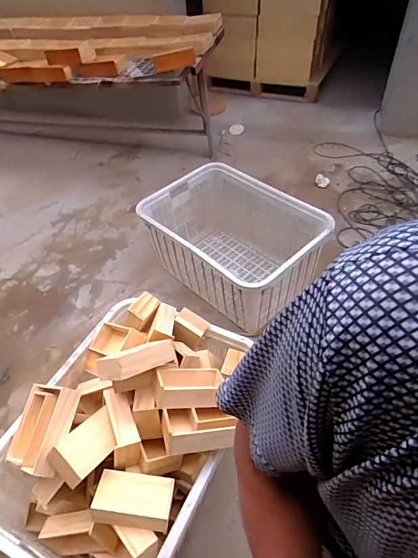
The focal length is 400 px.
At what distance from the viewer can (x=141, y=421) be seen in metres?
1.077

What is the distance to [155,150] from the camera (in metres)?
2.604

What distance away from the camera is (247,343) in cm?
130.7

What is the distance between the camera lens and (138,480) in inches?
40.77

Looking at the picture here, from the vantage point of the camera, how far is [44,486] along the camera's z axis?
1064 millimetres

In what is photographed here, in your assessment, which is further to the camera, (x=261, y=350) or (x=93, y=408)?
(x=93, y=408)

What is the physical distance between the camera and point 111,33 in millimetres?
2485

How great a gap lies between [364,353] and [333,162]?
2.348 m

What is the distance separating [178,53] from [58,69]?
764 millimetres

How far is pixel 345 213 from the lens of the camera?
2097mm

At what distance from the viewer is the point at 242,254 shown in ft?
6.751

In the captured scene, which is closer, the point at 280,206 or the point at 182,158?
the point at 280,206

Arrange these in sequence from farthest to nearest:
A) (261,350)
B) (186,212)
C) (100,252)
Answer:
(100,252), (186,212), (261,350)

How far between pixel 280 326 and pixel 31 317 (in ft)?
6.246

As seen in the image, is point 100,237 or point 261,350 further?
point 100,237

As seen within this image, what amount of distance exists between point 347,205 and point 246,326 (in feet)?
2.998

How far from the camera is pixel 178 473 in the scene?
1127mm

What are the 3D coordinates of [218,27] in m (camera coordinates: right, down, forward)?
(0.052, -1.328, 2.092)

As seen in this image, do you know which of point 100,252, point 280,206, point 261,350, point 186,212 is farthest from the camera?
point 100,252

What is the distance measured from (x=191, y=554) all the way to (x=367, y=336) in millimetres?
1360

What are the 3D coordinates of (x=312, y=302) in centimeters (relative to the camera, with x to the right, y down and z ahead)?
(6.3, 1.4, 24.0)

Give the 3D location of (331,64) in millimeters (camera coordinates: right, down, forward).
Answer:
(711, -1247, 2306)

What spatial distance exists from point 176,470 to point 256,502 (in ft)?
2.589
